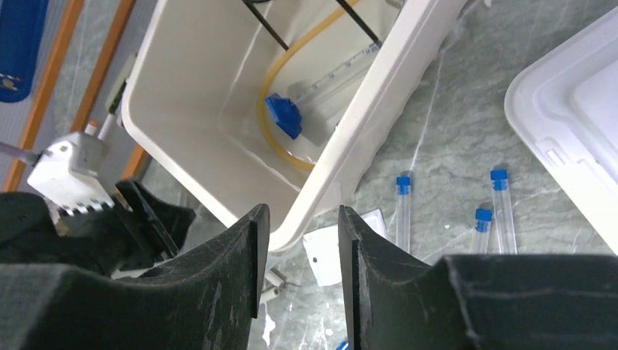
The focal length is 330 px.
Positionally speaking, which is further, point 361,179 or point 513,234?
point 361,179

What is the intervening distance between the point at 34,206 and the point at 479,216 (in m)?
0.350

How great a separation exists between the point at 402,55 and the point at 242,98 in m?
0.244

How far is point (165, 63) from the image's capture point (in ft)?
0.978

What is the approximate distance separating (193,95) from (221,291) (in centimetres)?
29.8

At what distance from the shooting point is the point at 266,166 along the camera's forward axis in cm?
34.3

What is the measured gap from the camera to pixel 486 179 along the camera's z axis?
0.281 meters

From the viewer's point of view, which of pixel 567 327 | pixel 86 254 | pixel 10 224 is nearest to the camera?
pixel 567 327

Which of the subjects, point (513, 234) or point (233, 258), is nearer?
point (233, 258)

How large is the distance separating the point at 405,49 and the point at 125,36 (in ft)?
1.667

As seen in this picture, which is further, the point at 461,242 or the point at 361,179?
the point at 361,179

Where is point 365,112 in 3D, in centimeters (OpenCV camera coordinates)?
(3.2, -3.6, 18.5)

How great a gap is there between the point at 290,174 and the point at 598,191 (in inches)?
10.18

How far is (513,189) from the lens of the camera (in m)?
0.271

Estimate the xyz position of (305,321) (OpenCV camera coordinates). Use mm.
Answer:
(-3, 166, 369)

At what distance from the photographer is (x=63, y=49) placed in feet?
1.081

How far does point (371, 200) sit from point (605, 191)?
0.185 meters

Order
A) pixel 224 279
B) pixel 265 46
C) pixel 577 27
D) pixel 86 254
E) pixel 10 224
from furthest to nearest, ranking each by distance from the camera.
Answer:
1. pixel 265 46
2. pixel 86 254
3. pixel 577 27
4. pixel 10 224
5. pixel 224 279

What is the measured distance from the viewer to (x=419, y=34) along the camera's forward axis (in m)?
0.196

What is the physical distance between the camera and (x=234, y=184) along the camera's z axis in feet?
0.900

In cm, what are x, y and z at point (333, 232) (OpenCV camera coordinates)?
(2.6, 6.2, 35.0)

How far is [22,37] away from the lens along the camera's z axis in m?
0.345

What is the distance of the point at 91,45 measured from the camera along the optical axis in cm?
58.6
